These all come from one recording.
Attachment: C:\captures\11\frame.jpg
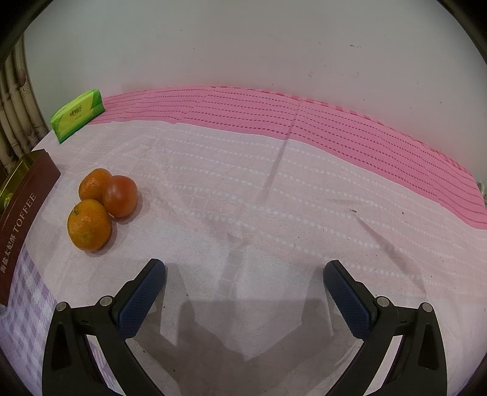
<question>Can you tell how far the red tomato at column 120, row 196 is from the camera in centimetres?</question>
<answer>The red tomato at column 120, row 196 sits about 12.0 centimeters away.</answer>
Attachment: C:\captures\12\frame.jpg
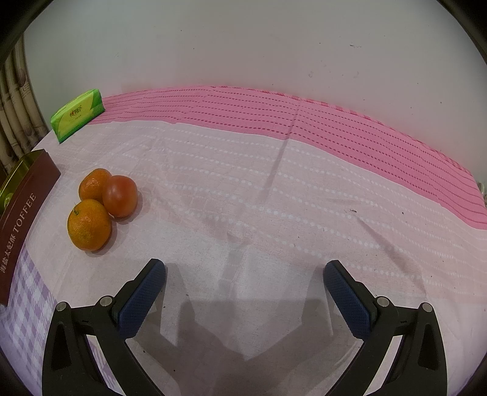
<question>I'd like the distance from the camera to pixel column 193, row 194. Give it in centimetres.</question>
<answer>Roughly 14.8 centimeters from the viewpoint.</answer>
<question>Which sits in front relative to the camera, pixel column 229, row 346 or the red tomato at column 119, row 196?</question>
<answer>Pixel column 229, row 346 is closer.</answer>
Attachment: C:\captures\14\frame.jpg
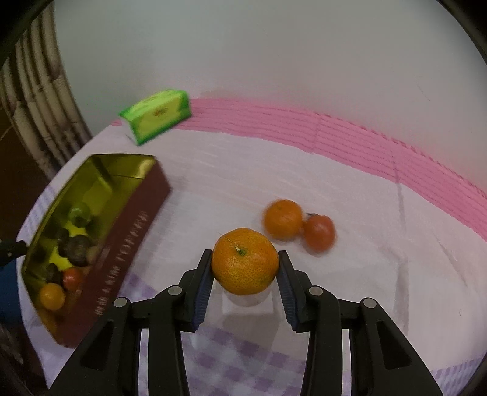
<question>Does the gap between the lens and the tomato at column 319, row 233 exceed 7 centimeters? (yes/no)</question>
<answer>Yes</answer>
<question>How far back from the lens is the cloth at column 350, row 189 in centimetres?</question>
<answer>Maybe 21.1 centimeters.</answer>
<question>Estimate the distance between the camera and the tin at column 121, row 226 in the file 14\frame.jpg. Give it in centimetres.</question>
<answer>It's 15.2 centimeters away.</answer>
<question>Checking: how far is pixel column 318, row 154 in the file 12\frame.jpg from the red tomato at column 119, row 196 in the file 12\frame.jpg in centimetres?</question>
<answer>Straight line: 18.7 centimeters.</answer>
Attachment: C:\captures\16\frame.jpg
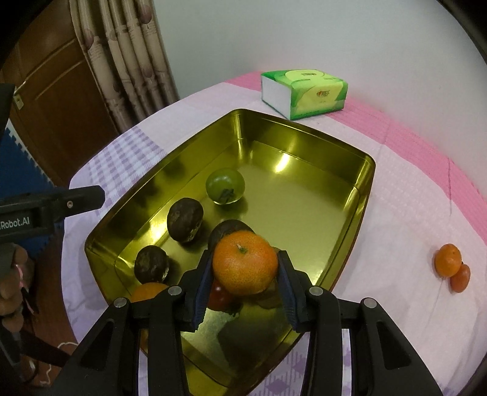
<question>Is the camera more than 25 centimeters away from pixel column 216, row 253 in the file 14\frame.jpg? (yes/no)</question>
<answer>No</answer>
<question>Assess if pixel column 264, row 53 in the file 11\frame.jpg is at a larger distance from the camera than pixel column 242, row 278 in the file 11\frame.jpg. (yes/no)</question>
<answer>Yes</answer>
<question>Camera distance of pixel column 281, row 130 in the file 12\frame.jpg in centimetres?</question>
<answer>Looks like 20.6 centimeters.</answer>
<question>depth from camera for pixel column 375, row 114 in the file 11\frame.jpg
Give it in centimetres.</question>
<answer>It's roughly 24.1 centimeters from the lens.</answer>
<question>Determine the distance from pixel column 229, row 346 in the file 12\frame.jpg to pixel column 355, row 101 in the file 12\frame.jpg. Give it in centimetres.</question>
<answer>Somewhere around 36.1 centimeters.</answer>
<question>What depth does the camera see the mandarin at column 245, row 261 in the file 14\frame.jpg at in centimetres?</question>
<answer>Looks like 9.6 centimeters.</answer>
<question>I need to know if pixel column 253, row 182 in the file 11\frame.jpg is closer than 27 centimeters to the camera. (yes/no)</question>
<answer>Yes</answer>
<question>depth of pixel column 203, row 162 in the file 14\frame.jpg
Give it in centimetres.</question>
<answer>It's 25.6 centimeters away.</answer>
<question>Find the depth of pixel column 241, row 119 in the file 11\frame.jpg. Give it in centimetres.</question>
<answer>I'd estimate 22.3 centimeters.</answer>
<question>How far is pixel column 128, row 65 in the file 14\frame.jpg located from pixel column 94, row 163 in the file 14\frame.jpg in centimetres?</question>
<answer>Just about 42.2 centimeters.</answer>
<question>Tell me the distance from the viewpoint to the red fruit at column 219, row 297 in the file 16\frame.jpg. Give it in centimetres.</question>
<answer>Depth: 11.5 centimeters.</answer>
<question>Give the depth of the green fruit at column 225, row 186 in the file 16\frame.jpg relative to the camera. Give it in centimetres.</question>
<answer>Estimated at 16.5 centimeters.</answer>
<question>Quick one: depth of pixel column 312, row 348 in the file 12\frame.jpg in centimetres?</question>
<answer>Approximately 8.2 centimeters.</answer>
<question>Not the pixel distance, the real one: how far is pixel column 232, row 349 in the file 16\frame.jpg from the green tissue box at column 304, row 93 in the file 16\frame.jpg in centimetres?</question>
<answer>32.0 centimeters or so.</answer>
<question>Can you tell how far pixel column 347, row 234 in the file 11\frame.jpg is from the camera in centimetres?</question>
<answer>About 12.7 centimeters from the camera.</answer>
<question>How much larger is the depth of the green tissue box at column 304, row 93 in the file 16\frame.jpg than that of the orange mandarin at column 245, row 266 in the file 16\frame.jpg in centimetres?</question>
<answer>By about 14.0 centimeters.</answer>
